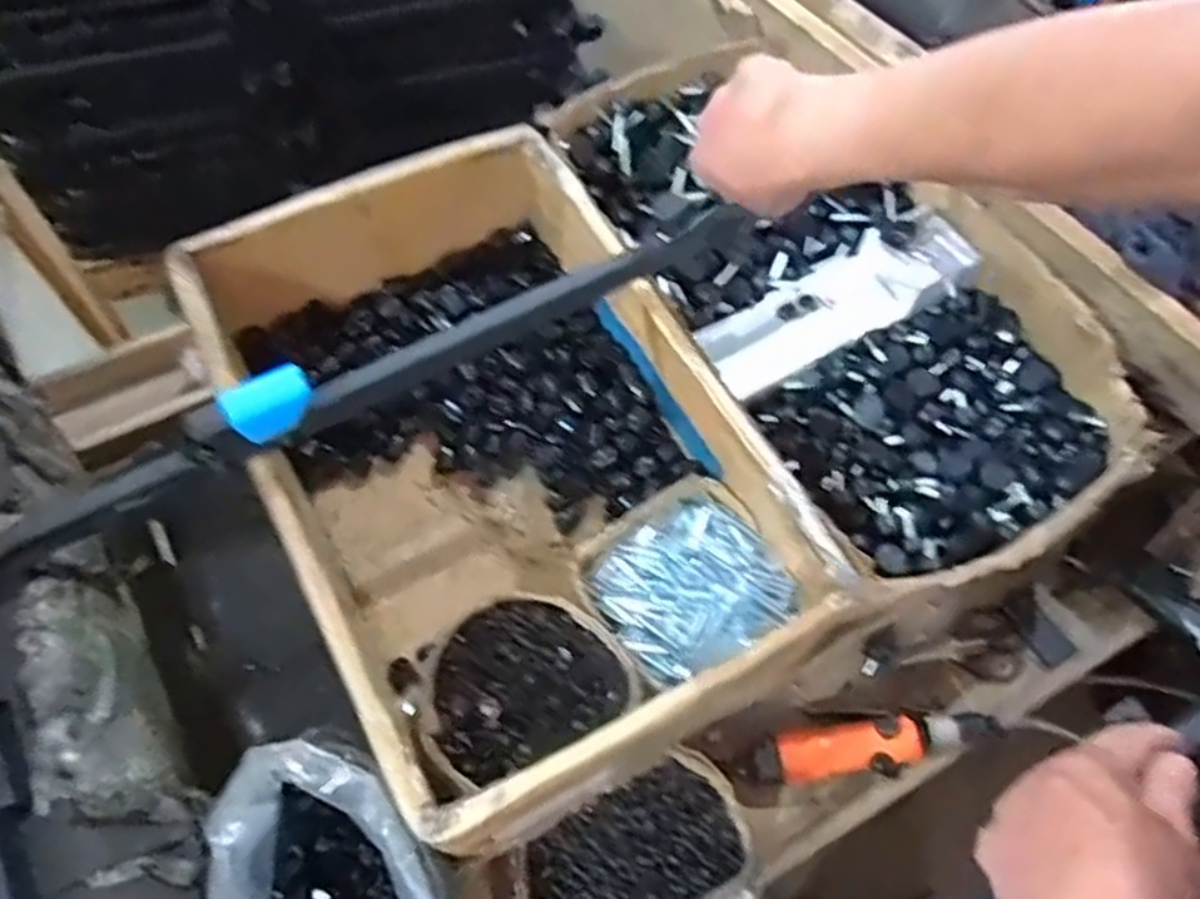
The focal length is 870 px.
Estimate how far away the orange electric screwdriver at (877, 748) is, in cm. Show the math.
Opposite edges: (752, 753), (1001, 730)
Physical span across the view: about 21.0 cm
Span in the image = sqrt((1001 - 752)^2 + (753 - 730)^2) = 250 px
Distance from the camera = focal length * physical span / span in the image = 870 * 21.0 / 250 = 73.1 cm
